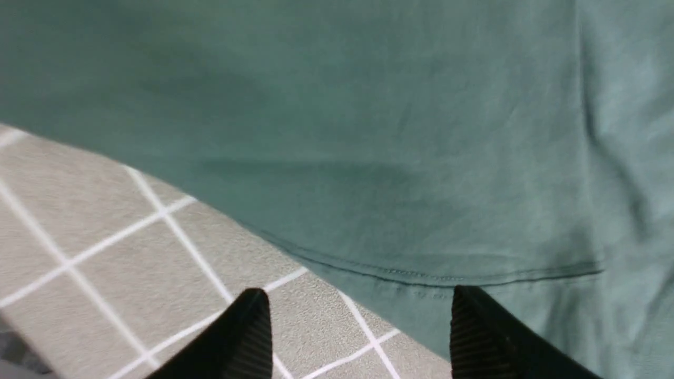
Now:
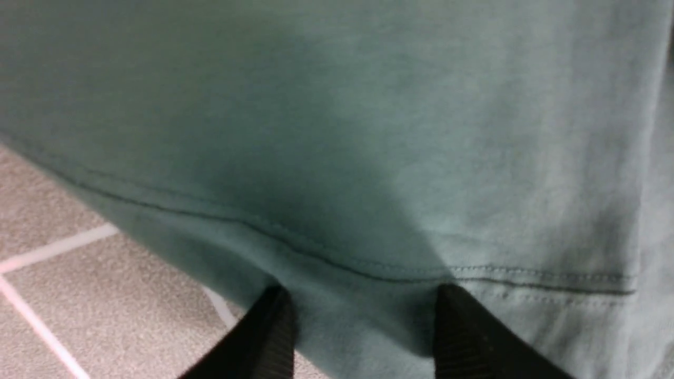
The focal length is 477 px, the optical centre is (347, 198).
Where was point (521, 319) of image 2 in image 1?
[542, 300]
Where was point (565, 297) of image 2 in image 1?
[564, 281]
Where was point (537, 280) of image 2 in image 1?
[545, 274]
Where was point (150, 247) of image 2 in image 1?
[318, 281]
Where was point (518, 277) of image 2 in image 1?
[535, 275]
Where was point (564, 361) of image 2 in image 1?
[575, 327]
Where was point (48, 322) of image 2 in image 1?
hidden
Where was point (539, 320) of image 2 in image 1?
[553, 298]
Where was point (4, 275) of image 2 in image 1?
hidden
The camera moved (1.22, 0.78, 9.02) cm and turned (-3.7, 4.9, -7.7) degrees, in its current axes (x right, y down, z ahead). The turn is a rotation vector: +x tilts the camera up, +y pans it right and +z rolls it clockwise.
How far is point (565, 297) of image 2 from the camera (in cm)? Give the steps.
Same point in image 1: (564, 281)
Lens distortion: small
Without the rotation = (564, 281) rotated by (3.7, -4.9, 7.7) degrees = (504, 272)
Parallax in x = 504 − 565 = -61 px
Pixels from centre = 504 − 347 = 157 px
Depth = (focal length × move right − pixels from centre × move ahead) ÷ parallax = (477 × 1.22 − 157 × 9.02) ÷ (-61) = (581.94 − 1416.14) ÷ (-61) = -834.2 ÷ (-61) = 13.7 cm
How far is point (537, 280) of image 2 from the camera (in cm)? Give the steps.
Same point in image 1: (545, 274)
Lens distortion: small
Without the rotation = (545, 274) rotated by (3.7, -4.9, 7.7) degrees = (488, 263)
Parallax in x = 488 − 537 = -49 px
Pixels from centre = 488 − 347 = 141 px
Depth = (focal length × move right − pixels from centre × move ahead) ÷ parallax = (477 × 1.22 − 141 × 9.02) ÷ (-49) = (581.94 − 1271.82) ÷ (-49) = -689.88 ÷ (-49) = 14.1 cm
